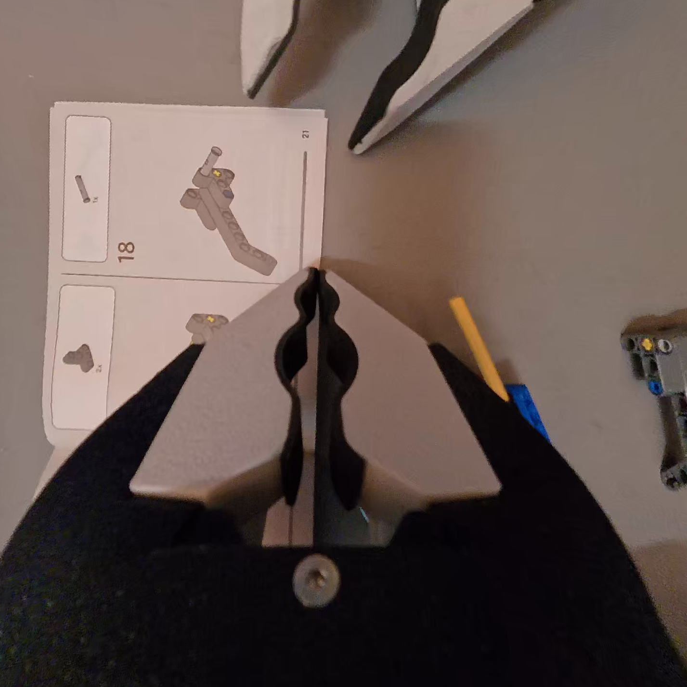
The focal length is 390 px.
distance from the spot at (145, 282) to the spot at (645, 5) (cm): 22
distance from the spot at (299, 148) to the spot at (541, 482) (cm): 13
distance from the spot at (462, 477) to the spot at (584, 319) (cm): 12
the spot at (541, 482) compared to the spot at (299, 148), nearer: spot at (541, 482)
